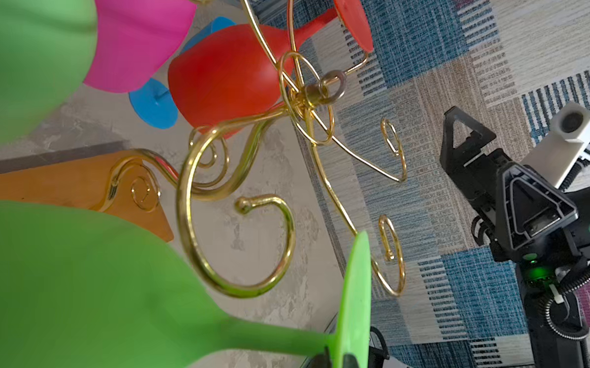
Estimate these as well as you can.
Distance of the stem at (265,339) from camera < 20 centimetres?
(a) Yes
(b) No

(a) Yes

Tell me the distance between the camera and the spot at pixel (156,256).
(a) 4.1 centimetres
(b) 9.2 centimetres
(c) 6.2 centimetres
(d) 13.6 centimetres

(d) 13.6 centimetres

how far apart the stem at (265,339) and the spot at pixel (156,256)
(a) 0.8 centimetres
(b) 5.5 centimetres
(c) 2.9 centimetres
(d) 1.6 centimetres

(b) 5.5 centimetres

